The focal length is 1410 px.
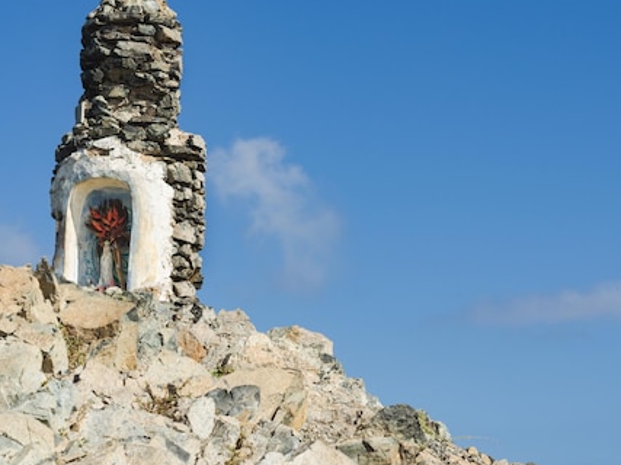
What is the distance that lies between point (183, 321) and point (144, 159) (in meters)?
3.75

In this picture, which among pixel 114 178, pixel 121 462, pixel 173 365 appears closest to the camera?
pixel 121 462

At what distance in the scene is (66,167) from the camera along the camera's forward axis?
1047 inches

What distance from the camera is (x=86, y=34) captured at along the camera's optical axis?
27072 mm

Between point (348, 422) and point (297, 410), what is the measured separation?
1291mm

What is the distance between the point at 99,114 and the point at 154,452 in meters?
10.3

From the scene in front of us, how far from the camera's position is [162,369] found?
20.4 m

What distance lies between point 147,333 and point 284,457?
3.52 metres

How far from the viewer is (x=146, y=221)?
2604cm

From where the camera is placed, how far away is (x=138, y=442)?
59.4 feet

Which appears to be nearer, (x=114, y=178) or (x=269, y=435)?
(x=269, y=435)

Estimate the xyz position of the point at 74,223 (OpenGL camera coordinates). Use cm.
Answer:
(-440, 18, -2649)

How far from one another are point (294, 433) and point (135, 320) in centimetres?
313

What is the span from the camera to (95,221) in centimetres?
2643

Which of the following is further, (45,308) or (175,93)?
(175,93)

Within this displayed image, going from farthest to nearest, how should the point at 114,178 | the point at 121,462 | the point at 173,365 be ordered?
the point at 114,178 > the point at 173,365 > the point at 121,462

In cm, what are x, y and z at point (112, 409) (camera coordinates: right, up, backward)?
(-262, -234, -1874)

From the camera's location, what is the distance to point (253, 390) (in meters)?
20.3

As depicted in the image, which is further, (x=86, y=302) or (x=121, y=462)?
(x=86, y=302)

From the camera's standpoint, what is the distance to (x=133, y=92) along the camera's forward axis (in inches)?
1049

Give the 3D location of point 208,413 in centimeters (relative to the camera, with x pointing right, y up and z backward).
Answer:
(-139, -247, -1924)

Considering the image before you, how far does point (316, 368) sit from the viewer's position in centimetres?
2383

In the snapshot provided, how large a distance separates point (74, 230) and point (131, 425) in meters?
8.63
